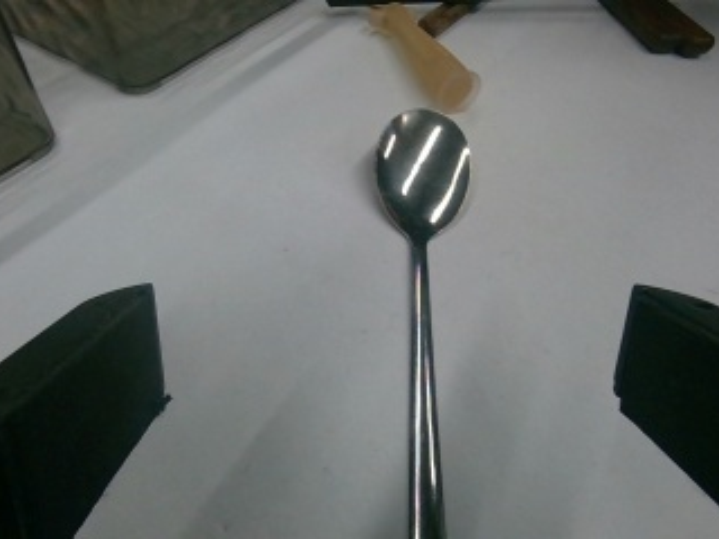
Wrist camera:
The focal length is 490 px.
| pixel (x=488, y=223) distance to camera | 18.5 cm. |
| more distant: the metal spoon at (x=423, y=183) or pixel (x=423, y=391) | The metal spoon at (x=423, y=183). |
| pixel (x=353, y=129) distance from lens | 20.9 cm. |
